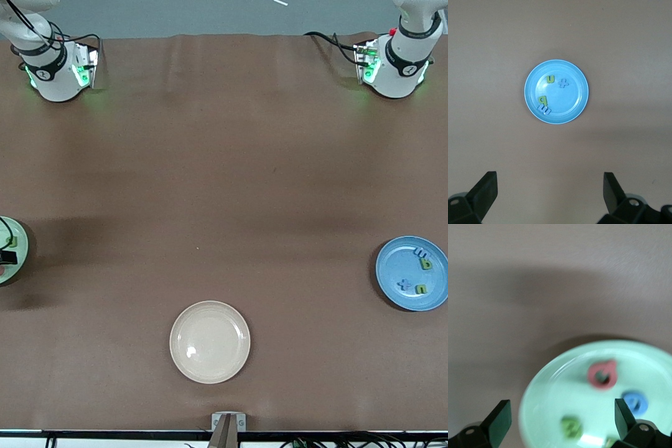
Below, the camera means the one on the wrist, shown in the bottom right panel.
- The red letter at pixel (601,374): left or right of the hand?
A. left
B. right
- B
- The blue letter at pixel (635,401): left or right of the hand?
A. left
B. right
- B
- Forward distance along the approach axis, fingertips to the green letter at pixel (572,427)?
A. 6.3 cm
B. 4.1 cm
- A
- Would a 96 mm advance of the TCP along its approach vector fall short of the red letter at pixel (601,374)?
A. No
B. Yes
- A
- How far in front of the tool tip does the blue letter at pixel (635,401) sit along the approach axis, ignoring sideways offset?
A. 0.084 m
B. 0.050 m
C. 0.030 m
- B
